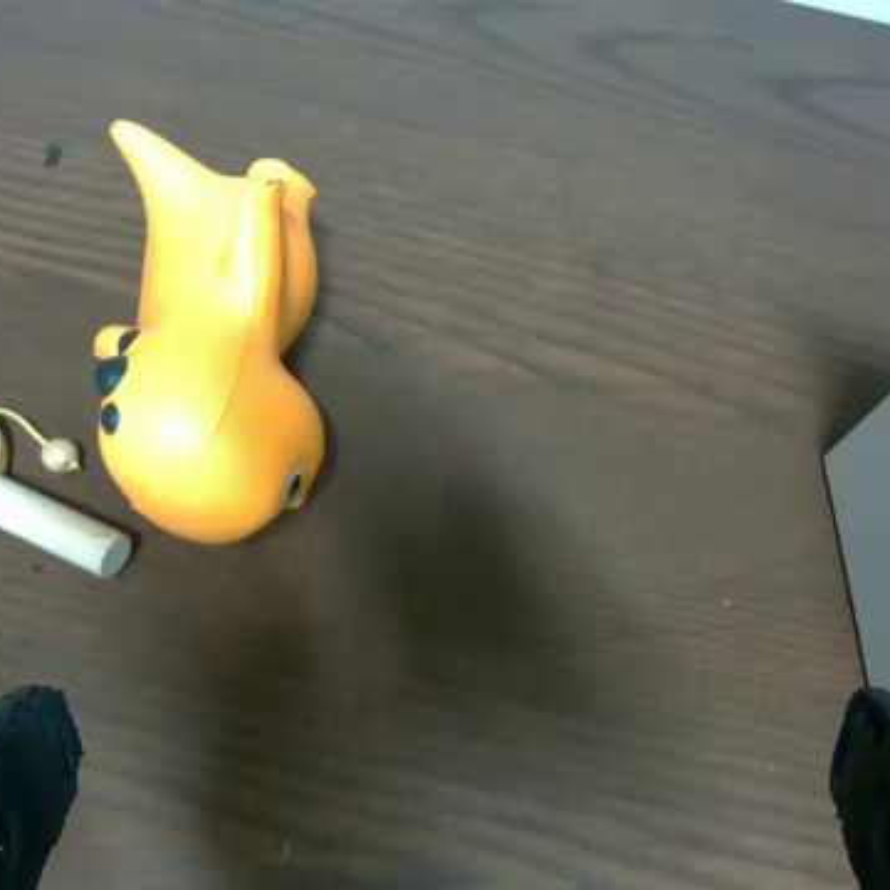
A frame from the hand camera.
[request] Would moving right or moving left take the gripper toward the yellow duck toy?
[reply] left
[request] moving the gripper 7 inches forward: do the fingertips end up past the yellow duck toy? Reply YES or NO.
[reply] YES
